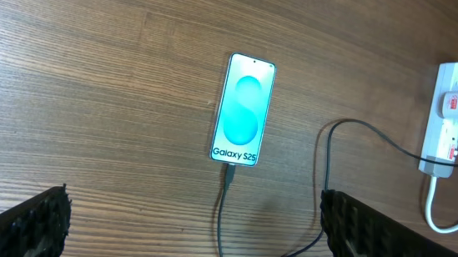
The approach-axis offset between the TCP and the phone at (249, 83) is 27 cm.
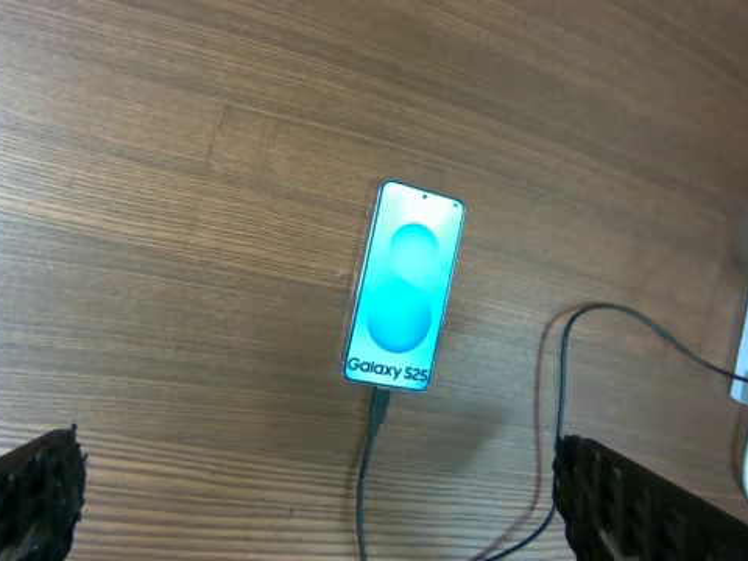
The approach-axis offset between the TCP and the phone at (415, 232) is 28 cm.
